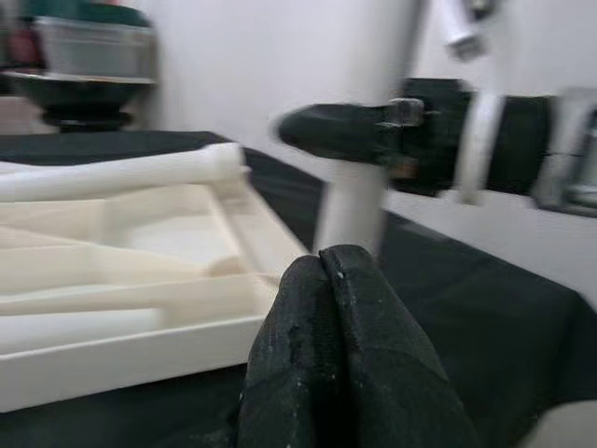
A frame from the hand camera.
Does the gap between the lens and the spot at pixel (x=92, y=227) exceed 26 centimeters? Answer yes or no.
Yes.
How far is the spot at pixel (x=509, y=267) from where the picture was taken? Answer in cm.
42.6
Is the spot at pixel (x=355, y=118) in front of the spot at pixel (x=432, y=242), as seen from the camera? Answer yes or no.
Yes.
Straight-line distance, the spot at pixel (x=13, y=234) to the spot at pixel (x=153, y=319)? Answer in cm.
16.8
Give me the range from the camera to the spot at pixel (x=13, y=234). Answer in cm.
28.6
So how far away from us is the spot at pixel (x=222, y=210) in this picture? Answer in cm.
39.6
Please report the distance between the lens and the spot at pixel (x=153, y=319). Answer in cm.
20.6
